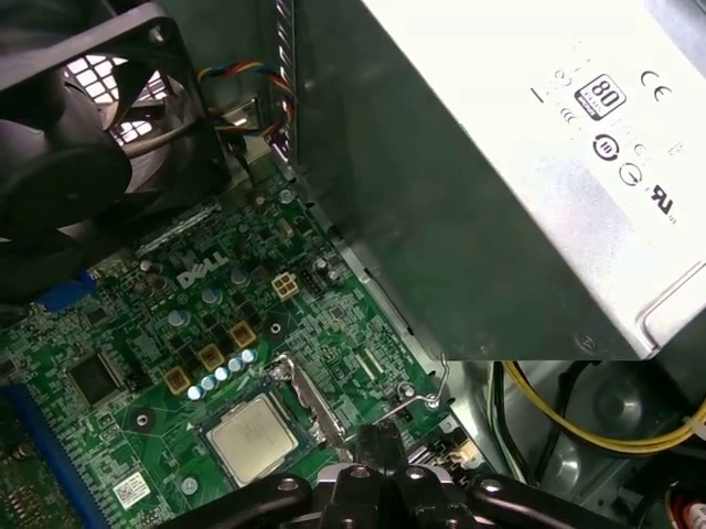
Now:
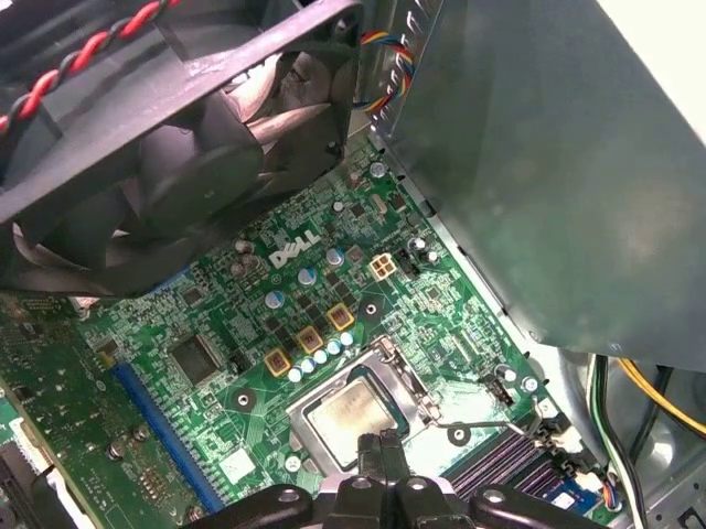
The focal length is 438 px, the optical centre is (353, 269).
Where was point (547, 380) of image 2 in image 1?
[453, 399]
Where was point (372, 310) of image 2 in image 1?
[276, 329]
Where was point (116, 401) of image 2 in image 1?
[0, 419]
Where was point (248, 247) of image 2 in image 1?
[155, 267]
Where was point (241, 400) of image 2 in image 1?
[140, 420]
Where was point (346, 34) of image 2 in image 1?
[165, 45]
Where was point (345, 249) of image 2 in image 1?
[250, 269]
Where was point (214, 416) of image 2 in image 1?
[111, 437]
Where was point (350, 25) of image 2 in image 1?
[165, 38]
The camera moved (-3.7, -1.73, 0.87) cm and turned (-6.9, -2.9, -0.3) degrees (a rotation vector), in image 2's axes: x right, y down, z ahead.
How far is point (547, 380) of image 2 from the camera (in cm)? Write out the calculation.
Same point in image 1: (453, 399)
Lens distortion: small
Without the rotation = (453, 399) rotated by (6.9, 2.9, 0.3) degrees = (473, 345)
Parallax in x = 473 - 547 = -74 px
Pixels from centre = 473 - 353 = 120 px
Depth = (focal length · move right - pixels from centre · move ahead) / parallax = (438 · (-3.7) - 120 · 0.87) / (-74) = (-1620.6 - 104.4) / (-74) = -1725 / (-74) = 23.3 cm
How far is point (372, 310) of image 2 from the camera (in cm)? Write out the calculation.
Same point in image 1: (276, 329)
Lens distortion: small
Without the rotation = (276, 329) rotated by (6.9, 2.9, 0.3) degrees = (299, 275)
Parallax in x = 299 - 372 = -73 px
Pixels from centre = 299 - 353 = -54 px
Depth = (focal length · move right - pixels from centre · move ahead) / parallax = (438 · (-3.7) - (-54) · 0.87) / (-73) = (-1620.6 - (-46.98)) / (-73) = -1573.62 / (-73) = 21.6 cm
